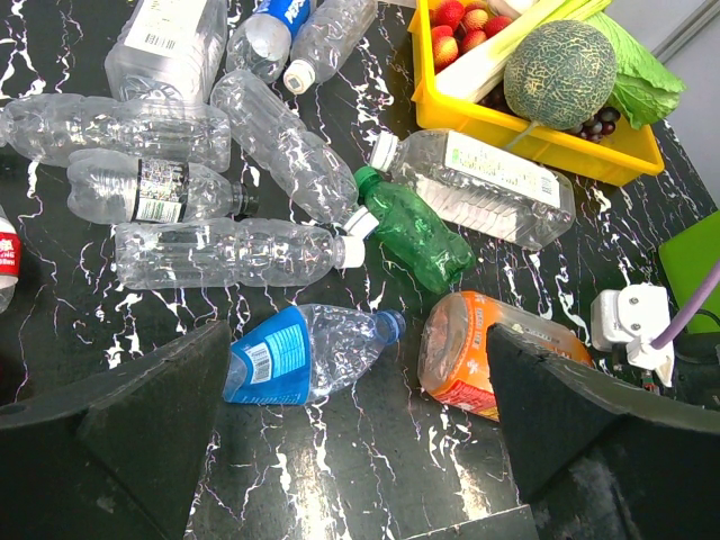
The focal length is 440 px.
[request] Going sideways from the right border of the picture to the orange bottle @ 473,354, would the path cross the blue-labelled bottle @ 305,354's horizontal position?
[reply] No
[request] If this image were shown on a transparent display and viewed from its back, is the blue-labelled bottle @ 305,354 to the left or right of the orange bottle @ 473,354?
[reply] Right
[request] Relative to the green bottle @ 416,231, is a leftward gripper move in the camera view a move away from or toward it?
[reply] Away from
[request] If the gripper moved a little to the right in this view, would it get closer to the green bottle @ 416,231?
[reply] Yes
